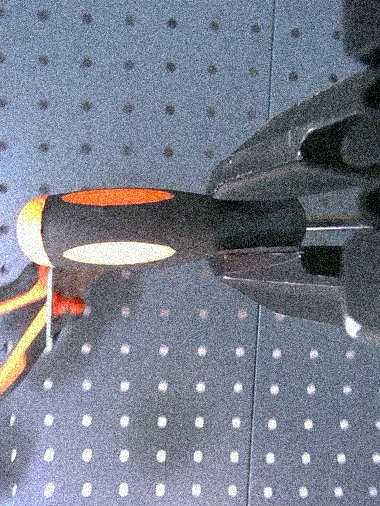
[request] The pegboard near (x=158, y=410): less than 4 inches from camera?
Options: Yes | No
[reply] No
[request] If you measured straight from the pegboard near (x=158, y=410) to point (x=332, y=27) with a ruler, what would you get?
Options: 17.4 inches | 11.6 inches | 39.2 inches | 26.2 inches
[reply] 11.6 inches
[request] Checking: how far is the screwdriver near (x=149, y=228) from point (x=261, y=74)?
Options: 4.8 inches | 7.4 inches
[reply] 7.4 inches
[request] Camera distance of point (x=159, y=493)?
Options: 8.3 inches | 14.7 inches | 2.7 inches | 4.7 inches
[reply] 8.3 inches
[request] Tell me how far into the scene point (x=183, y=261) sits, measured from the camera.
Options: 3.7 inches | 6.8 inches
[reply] 3.7 inches
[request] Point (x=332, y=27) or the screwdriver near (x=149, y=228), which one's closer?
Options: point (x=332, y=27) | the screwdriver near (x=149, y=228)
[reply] the screwdriver near (x=149, y=228)
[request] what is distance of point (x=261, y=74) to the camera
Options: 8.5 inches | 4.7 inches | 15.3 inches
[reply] 8.5 inches
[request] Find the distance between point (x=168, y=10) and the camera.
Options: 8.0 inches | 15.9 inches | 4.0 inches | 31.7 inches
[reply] 8.0 inches
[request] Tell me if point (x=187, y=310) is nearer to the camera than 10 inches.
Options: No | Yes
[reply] Yes
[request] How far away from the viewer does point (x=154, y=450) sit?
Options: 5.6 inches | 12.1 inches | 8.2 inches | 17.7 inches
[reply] 8.2 inches
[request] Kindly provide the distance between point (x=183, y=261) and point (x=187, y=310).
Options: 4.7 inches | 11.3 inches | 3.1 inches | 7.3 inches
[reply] 4.7 inches
